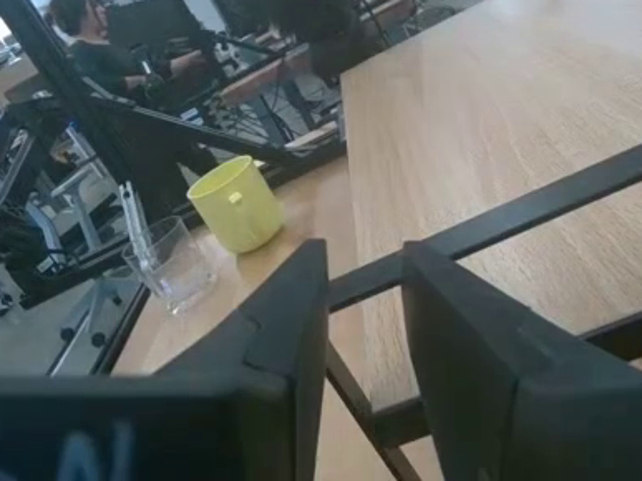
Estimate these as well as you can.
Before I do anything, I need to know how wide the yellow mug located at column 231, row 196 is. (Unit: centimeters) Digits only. 8.1
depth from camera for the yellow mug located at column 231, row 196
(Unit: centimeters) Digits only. 59.0
